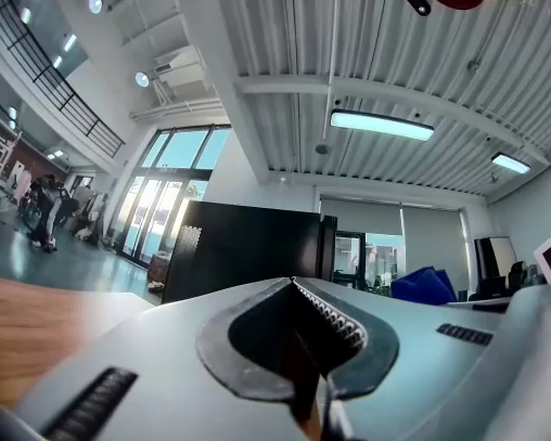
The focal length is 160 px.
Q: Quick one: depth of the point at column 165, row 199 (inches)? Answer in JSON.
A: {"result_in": 161}
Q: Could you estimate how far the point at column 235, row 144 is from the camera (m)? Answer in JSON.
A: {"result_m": 3.77}
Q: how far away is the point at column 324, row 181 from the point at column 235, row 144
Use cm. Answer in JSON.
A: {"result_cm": 237}
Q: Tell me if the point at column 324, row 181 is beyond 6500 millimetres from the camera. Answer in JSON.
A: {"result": false}
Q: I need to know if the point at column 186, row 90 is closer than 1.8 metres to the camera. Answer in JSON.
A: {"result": false}
